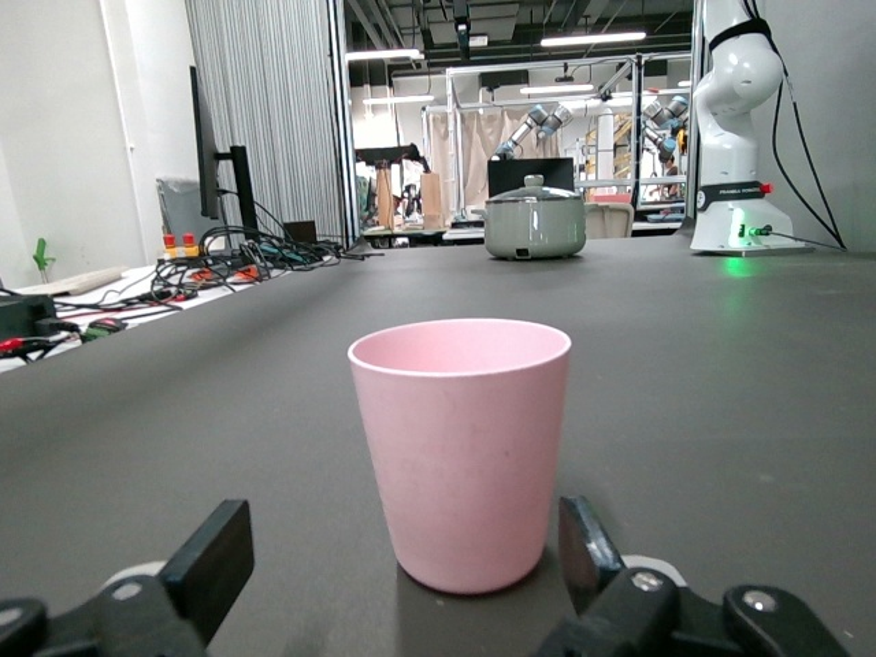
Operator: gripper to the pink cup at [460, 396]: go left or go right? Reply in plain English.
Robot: Right.
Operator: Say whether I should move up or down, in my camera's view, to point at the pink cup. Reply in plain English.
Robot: Move the hand up.
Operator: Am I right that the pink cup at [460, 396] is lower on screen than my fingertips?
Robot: No.
